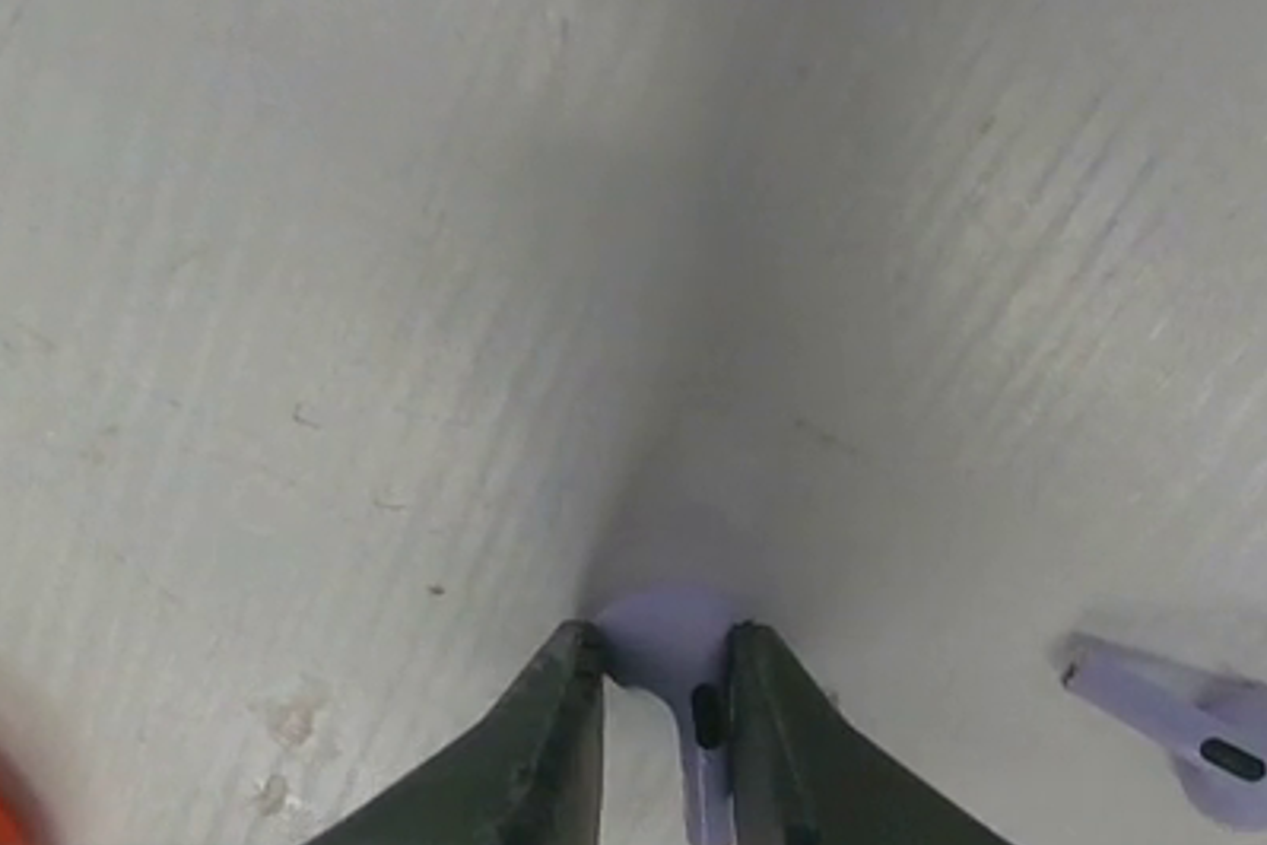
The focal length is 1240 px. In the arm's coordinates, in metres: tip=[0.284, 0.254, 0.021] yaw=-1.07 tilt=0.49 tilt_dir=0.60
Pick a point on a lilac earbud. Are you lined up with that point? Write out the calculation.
Lilac earbud: pixel (1243, 754)
Spot straight below the gripper: (669, 645)
Offset right in the picture ~ 0.070 m
Offset up in the picture ~ -0.012 m
Picture right, in the arm's axes = (cos(yaw), sin(yaw)) = (cos(-1.07), sin(-1.07)) = (0.480, -0.877)
Picture up, in the arm's axes = (-sin(yaw), cos(yaw)) = (0.877, 0.480)
Move = offset right * picture right + offset up * picture up = 0.070 * (0.480, -0.877) + (-0.012) * (0.877, 0.480) = (0.023, -0.067) m
New position = tip + move = (0.284, 0.254) + (0.023, -0.067) = (0.307, 0.187) m
Length of the move = sqrt(0.023**2 + (-0.067)**2) = 0.071 m
Lined up (within 0.02 m)? 0.071 >= 0.02, so no
